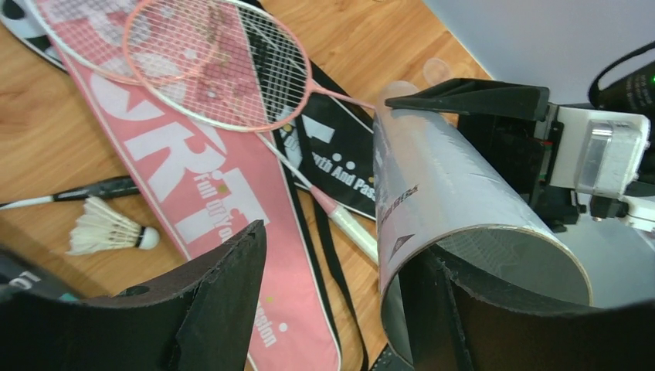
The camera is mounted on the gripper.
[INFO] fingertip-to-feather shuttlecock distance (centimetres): 32.1
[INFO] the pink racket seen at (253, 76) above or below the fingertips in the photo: above
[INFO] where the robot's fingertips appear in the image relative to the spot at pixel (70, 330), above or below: above
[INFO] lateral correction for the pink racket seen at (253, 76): left
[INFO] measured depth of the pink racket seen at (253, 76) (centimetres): 46.9
